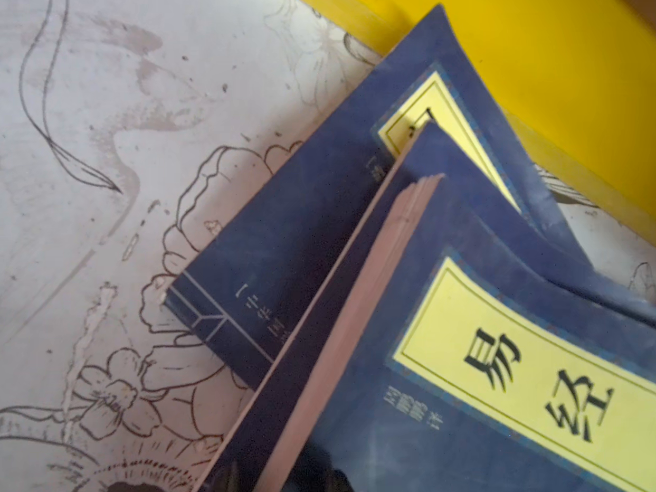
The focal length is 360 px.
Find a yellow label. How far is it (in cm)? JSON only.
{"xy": [625, 428], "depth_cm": 11.9}
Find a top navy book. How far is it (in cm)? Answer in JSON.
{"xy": [242, 294], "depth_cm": 10.8}
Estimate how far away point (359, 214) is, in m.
0.12
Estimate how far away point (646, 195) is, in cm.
18.4
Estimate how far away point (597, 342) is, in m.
0.12
